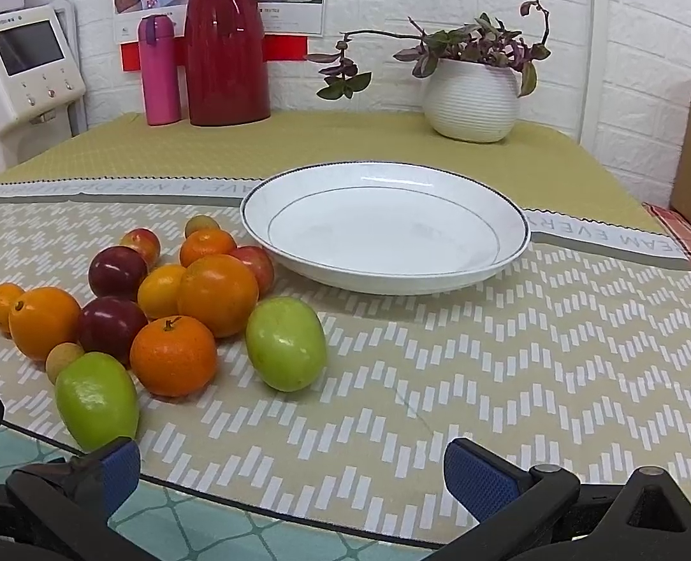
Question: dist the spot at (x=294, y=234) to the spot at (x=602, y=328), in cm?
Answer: The Euclidean distance from the spot at (x=294, y=234) to the spot at (x=602, y=328) measures 22 centimetres.

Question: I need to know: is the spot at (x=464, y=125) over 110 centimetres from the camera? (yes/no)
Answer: no

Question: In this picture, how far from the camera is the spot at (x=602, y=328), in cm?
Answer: The z-distance from the camera to the spot at (x=602, y=328) is 27 centimetres.

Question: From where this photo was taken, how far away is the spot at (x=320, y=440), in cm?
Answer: The spot at (x=320, y=440) lies at roughly 20 centimetres from the camera.

